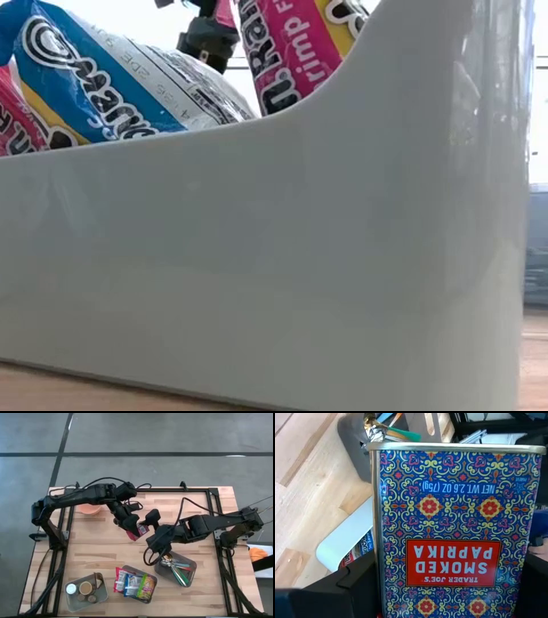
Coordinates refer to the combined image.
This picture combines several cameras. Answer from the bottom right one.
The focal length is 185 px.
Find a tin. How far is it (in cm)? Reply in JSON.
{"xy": [456, 529], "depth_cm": 6.9}
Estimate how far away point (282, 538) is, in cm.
27.2
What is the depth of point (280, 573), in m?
0.28
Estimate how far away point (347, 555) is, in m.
0.30
